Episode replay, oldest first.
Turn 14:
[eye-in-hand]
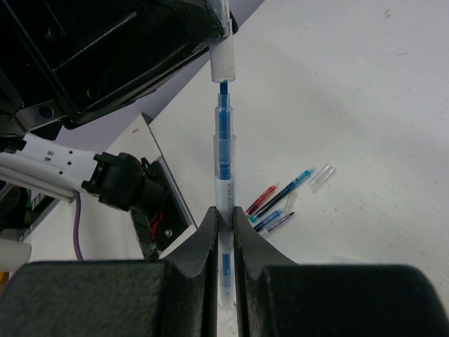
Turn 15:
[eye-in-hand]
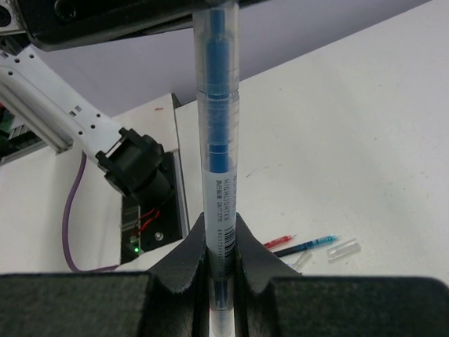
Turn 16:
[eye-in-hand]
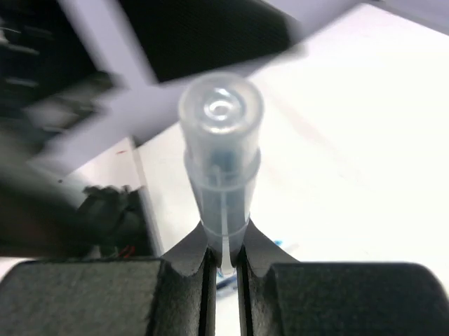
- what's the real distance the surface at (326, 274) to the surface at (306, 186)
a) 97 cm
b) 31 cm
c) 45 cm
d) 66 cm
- c) 45 cm
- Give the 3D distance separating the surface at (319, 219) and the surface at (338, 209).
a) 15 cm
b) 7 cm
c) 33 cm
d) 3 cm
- d) 3 cm
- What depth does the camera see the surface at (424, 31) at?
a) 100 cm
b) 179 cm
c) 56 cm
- c) 56 cm
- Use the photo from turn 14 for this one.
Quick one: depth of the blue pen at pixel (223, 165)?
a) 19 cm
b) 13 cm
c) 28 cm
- b) 13 cm
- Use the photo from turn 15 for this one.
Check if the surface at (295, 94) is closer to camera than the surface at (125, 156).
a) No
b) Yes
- a) No
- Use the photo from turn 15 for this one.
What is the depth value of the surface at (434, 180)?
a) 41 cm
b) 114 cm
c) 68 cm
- a) 41 cm
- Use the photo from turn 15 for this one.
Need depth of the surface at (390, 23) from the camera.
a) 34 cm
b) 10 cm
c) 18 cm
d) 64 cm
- d) 64 cm
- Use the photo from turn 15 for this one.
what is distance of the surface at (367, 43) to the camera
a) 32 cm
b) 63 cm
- b) 63 cm
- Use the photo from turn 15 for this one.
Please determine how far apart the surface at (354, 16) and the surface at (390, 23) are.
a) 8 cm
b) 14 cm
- a) 8 cm
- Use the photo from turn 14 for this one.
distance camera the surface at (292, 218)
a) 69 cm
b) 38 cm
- b) 38 cm
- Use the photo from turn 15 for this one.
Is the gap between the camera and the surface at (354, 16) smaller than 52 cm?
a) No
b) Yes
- a) No
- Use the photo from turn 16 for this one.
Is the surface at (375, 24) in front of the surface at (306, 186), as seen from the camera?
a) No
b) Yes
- a) No
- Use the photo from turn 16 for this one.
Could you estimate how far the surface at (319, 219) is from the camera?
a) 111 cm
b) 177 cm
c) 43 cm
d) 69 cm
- c) 43 cm
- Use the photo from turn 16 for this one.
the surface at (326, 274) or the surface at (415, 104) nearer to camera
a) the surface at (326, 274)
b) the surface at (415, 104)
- a) the surface at (326, 274)
